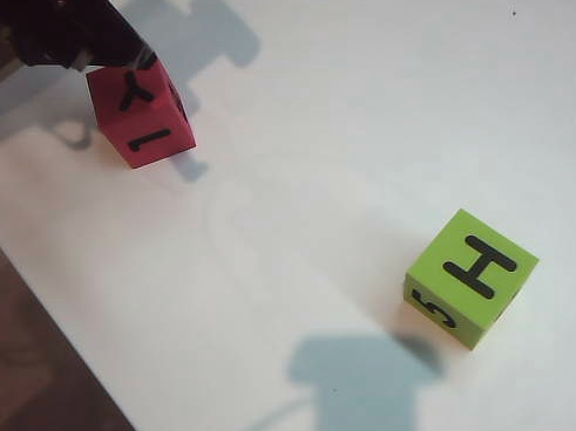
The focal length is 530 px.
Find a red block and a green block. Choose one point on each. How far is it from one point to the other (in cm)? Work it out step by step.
Red block: pixel (141, 117), depth: about 35.5 cm
Green block: pixel (469, 272), depth: about 28.9 cm
Difference in the image plane: about 22.4 cm
Depth difference = 35.5 - 28.9 = 6.6 cm
Distance = sqrt(difference in the image plane^2 + depth difference^2) = sqrt(22.4^2 + 6.6^2) = 23.4 cm
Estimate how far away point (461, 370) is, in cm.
31.9
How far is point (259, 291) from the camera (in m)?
0.35
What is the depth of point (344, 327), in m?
0.34
